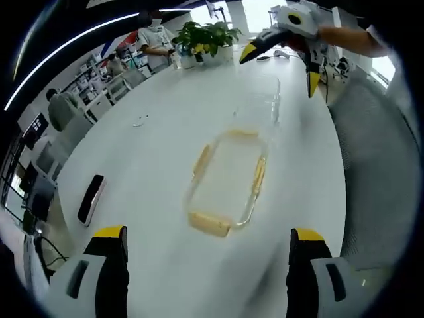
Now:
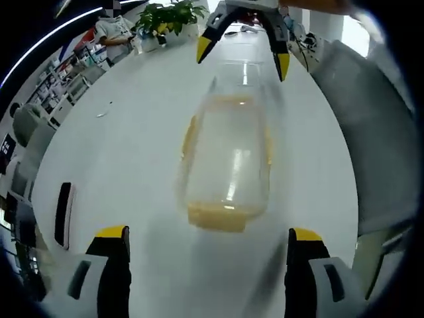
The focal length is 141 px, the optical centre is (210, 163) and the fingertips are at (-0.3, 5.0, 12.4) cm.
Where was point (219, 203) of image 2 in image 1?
[212, 214]
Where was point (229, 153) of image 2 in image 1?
[230, 180]
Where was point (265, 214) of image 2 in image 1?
[246, 229]
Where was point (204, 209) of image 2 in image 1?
[200, 215]
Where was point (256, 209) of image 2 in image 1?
[237, 224]
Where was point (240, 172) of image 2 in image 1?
[234, 195]
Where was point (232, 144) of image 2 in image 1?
[234, 173]
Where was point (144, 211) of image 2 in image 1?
[158, 211]
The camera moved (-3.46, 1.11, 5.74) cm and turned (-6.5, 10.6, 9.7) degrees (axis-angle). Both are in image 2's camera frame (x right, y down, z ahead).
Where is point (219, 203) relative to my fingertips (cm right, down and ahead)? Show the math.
Same point in image 1: (212, 214)
Lens distortion: small
Corrected for the turn = (212, 214) rotated by (6.5, -10.6, -9.7) degrees = (193, 198)
Disparity in x = 193 - 219 = -26 px
Pixels from centre = 193 - 210 = -17 px
Depth = (focal length · move right - pixels from centre · move ahead) / disparity = (141 · (-3.46) - (-17) · 5.74) / (-26) = (-487.86 - (-97.58)) / (-26) = -390.28 / (-26) = 15.0 cm
Right of the camera = (x - centre x) · depth / focal length = (219 - 210) · 15.0 / 141 = 1.0 cm
Down from the camera = (y - centre y) · depth / focal length = (203 - 163) · 15.0 / 141 = 4.3 cm
From the fingertips = (right, down, depth) - fingertips = (1.0, 4.3, 15.0) - (-0.3, 5.0, 12.4) = (1.3, -0.7, 2.6) cm
Between the fingers? no
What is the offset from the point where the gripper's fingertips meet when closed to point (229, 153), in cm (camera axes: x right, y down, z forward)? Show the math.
Same point in image 1: (230, 180)
Lens distortion: small
Corrected for the turn = (230, 180) rotated by (6.5, -10.6, -9.7) degrees = (205, 163)
Disparity in x = 205 - 229 = -24 px
Pixels from centre = 205 - 210 = -5 px
Depth = (focal length · move right - pixels from centre · move ahead) / disparity = (141 · (-3.46) - (-5) · 5.74) / (-24) = (-487.86 - (-28.7)) / (-24) = -459.16 / (-24) = 19.1 cm
Right of the camera = (x - centre x) · depth / focal length = (229 - 210) · 19.1 / 141 = 2.6 cm
Down from the camera = (y - centre y) · depth / focal length = (153 - 163) · 19.1 / 141 = -1.4 cm
From the fingertips = (right, down, depth) - fingertips = (2.6, -1.4, 19.1) - (-0.3, 5.0, 12.4) = (2.9, -6.4, 6.7) cm
Between the fingers? no
